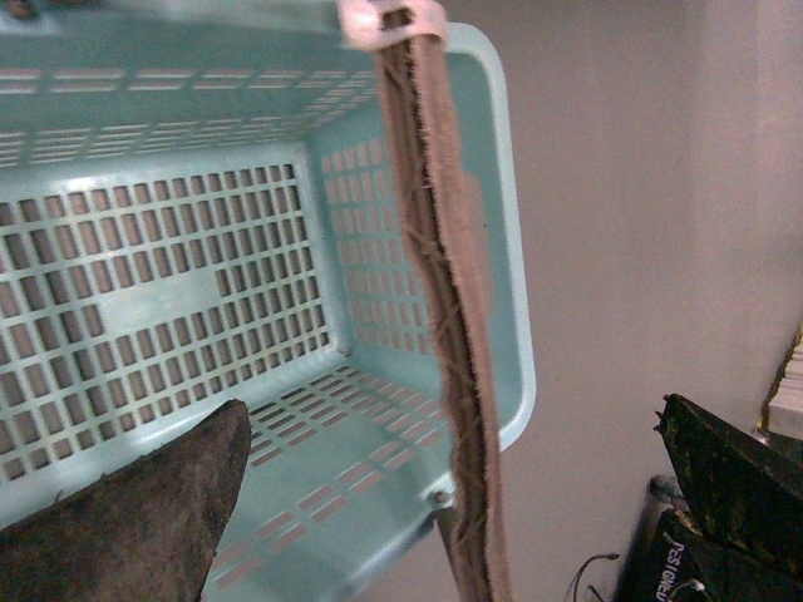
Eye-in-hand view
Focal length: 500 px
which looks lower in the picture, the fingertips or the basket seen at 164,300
The fingertips
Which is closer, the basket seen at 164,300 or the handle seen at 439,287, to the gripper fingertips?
Nearer: the handle
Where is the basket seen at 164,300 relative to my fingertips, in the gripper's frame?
0.185 m to the left / 0.113 m down / 0.249 m forward
